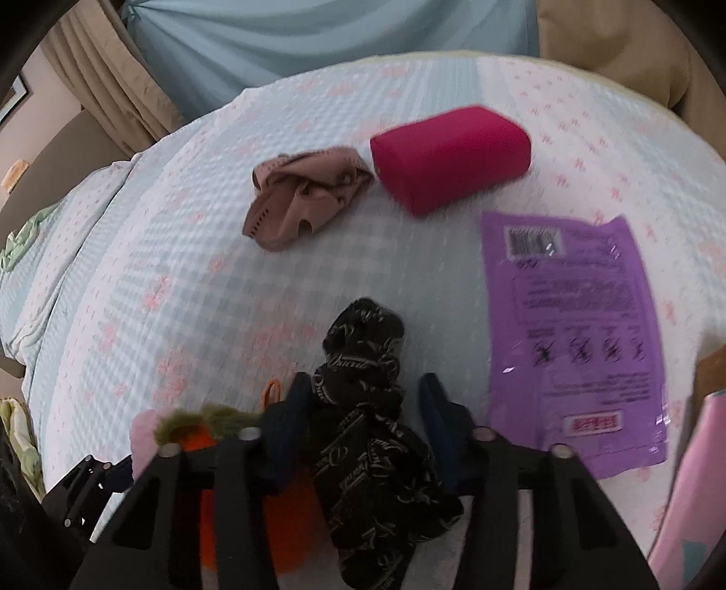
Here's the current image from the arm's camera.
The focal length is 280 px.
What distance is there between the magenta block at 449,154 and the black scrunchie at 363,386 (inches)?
5.0 inches.
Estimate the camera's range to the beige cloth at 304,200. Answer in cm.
15.9 centimeters.
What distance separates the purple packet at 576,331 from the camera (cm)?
10.4 centimeters.
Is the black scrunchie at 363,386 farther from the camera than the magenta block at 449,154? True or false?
False.
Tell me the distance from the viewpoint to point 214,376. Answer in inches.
5.8 inches.
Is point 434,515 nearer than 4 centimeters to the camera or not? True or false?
False.
